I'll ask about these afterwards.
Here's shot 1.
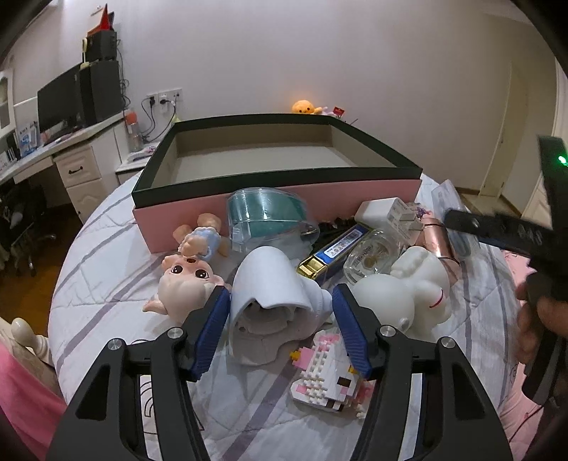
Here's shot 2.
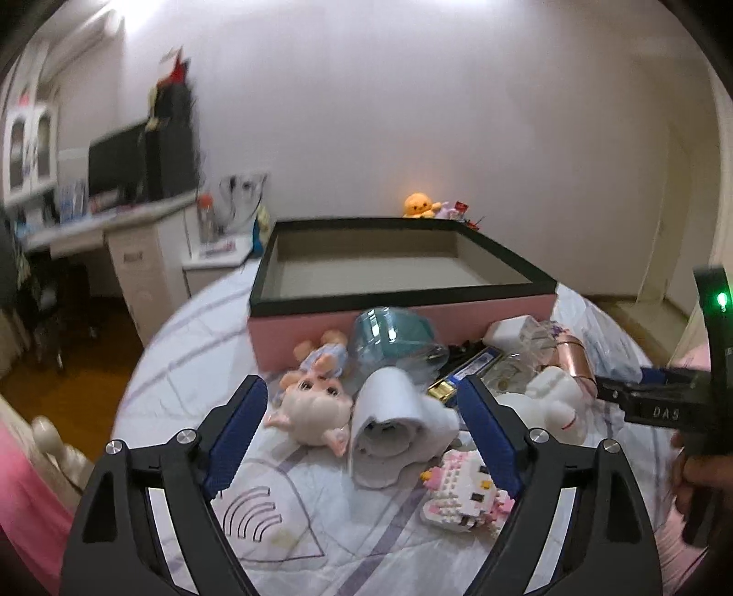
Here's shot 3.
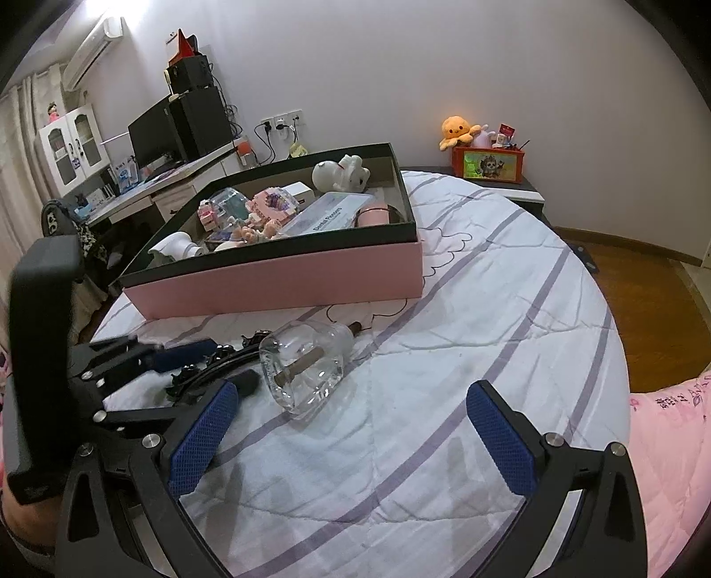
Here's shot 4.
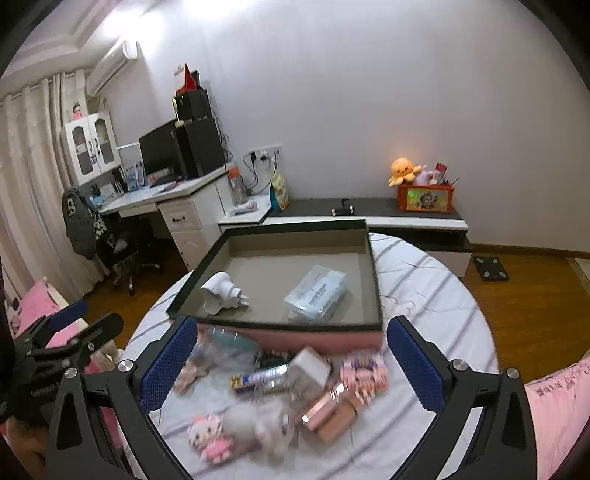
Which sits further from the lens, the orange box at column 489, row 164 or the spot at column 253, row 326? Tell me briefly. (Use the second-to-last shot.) The orange box at column 489, row 164 sits farther back.
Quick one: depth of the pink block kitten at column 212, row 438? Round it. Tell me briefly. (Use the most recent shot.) Roughly 16 cm.
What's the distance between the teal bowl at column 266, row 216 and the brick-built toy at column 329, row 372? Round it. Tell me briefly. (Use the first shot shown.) It's about 10 cm.
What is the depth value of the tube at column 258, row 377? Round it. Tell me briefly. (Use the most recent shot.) Depth: 22 cm.
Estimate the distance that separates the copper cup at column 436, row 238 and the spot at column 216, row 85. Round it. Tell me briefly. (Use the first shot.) 140 cm or so.
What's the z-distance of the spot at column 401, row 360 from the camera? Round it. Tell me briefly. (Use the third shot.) I'd estimate 16 cm.
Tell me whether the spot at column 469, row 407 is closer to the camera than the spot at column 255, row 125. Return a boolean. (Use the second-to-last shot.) True
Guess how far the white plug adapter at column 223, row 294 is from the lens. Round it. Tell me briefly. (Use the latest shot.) It's about 32 cm away.
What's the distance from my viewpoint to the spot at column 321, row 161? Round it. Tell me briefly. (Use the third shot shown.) It's 34 cm away.
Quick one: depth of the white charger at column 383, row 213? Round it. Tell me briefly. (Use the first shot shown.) Depth: 15 cm.
